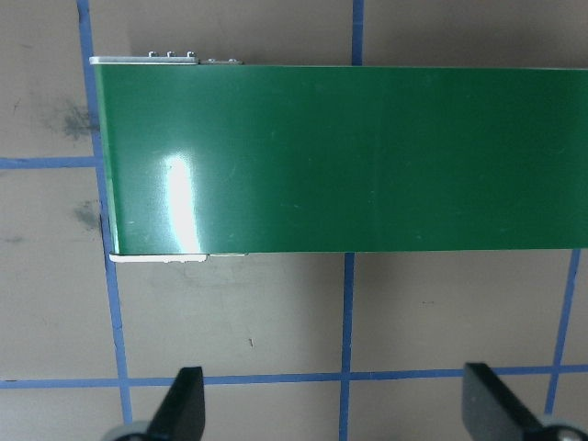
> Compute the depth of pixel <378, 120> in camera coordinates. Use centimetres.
33.9 centimetres from the camera.
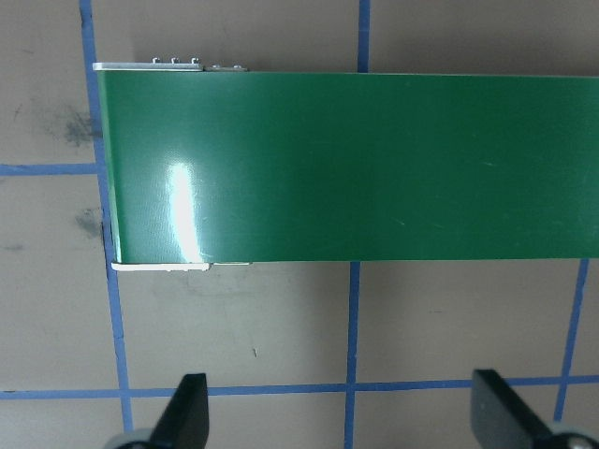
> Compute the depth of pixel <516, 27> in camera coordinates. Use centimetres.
39.5 centimetres from the camera.
